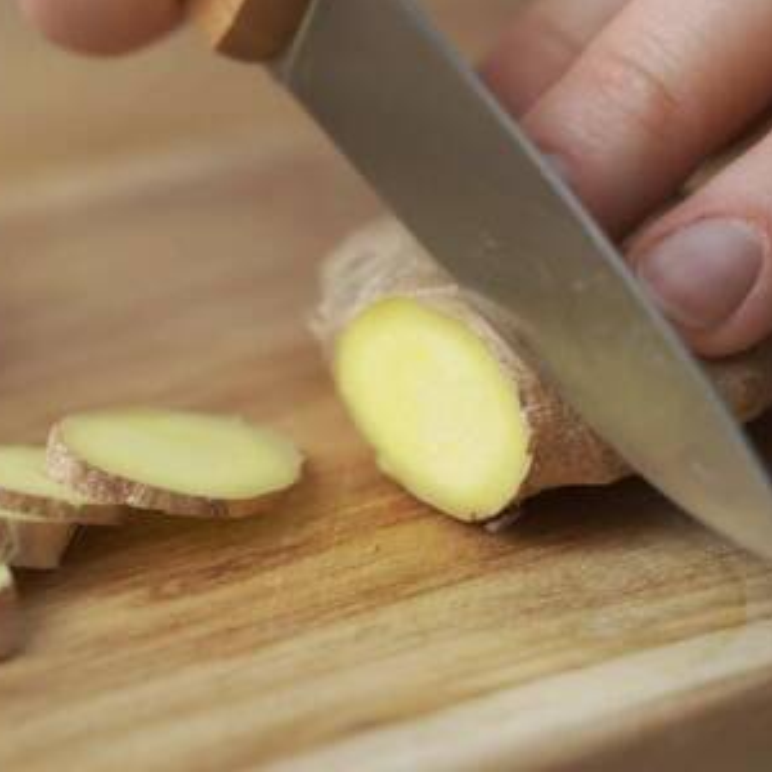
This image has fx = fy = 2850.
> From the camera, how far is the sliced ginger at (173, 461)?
319 mm
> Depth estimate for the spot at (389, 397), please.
329 mm
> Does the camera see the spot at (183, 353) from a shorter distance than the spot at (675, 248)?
no
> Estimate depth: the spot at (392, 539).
317 mm
